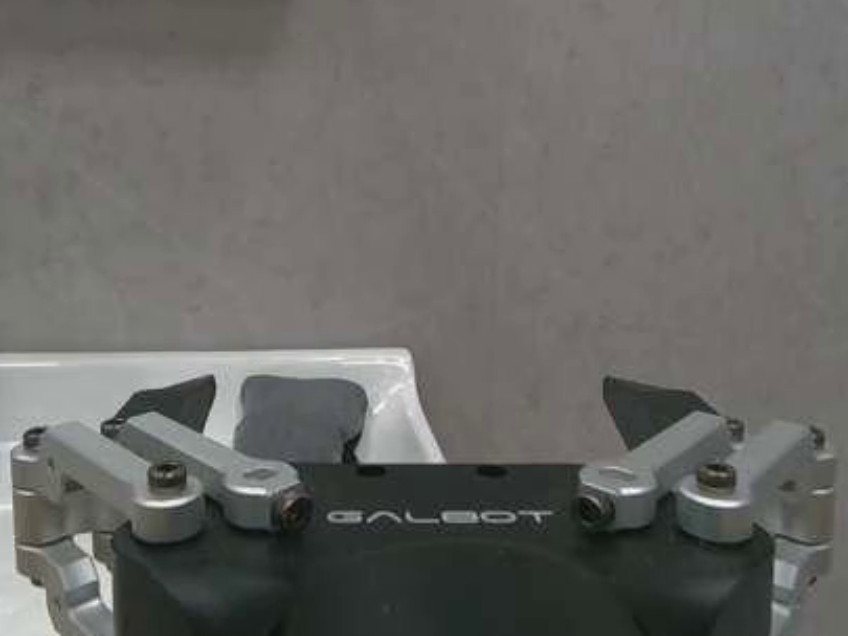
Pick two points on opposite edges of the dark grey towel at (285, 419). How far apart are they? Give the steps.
Physical size ≈ 9.1 cm
Edges: (244, 418), (363, 422)
Size in the image = sqrt((363 - 244)^2 + (422 - 418)^2) = 119 px
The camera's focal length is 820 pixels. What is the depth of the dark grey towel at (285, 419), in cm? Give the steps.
Distance from the camera = focal length * physical size / size in the image = 820 * 9.1 / 119 = 62.7 cm
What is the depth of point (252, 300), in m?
0.70
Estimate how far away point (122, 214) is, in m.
0.67
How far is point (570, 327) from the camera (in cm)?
74.5
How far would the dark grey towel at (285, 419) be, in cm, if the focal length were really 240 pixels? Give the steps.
Distance from the camera = focal length * physical size / size in the image = 240 * 9.1 / 119 = 18.4 cm
